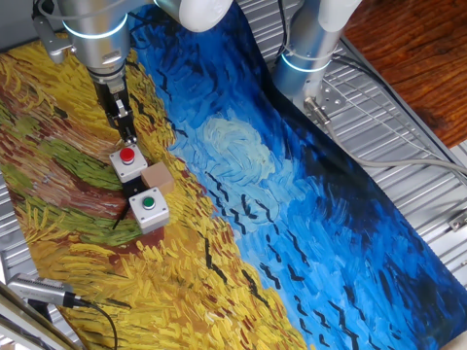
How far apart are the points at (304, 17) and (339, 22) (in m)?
0.074
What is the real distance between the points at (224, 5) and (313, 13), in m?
0.369
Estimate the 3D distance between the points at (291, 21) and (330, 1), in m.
0.149
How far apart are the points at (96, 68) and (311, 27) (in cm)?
49.5
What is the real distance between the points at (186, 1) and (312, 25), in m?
0.450
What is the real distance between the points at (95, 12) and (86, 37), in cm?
6.5
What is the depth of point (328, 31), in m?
0.967
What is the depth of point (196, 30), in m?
0.652
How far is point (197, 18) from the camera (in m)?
0.628
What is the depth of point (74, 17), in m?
0.647
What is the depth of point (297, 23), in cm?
99.4
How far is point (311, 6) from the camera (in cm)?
92.6
